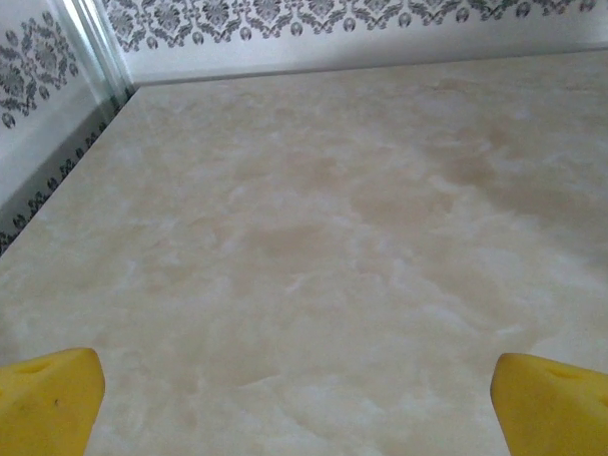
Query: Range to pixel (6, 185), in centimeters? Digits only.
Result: 36.5
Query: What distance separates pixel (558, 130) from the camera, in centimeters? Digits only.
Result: 32.6
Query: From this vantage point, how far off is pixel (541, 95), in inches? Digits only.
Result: 14.5
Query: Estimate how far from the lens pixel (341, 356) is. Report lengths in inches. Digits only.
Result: 8.1
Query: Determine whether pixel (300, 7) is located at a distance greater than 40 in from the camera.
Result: No.
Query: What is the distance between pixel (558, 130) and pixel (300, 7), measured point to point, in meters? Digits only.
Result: 0.288
